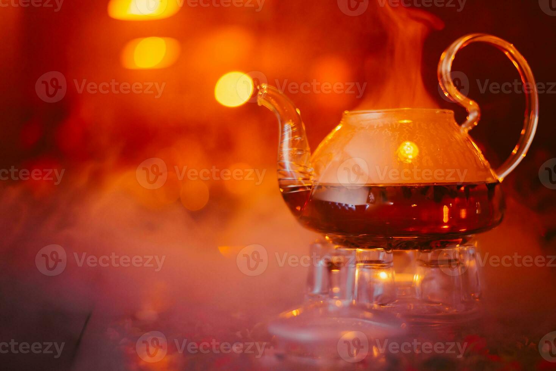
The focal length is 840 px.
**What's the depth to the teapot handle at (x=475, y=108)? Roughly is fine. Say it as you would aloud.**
Sixty-one centimetres

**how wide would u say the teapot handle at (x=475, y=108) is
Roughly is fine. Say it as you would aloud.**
Six centimetres

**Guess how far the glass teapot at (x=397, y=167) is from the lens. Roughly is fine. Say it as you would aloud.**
Fifty-seven centimetres

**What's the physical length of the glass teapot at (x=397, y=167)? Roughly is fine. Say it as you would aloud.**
Eighteen centimetres

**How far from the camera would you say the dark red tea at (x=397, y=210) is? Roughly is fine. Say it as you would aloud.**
Fifty-six centimetres

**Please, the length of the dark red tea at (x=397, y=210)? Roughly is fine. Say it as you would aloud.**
Fourteen centimetres

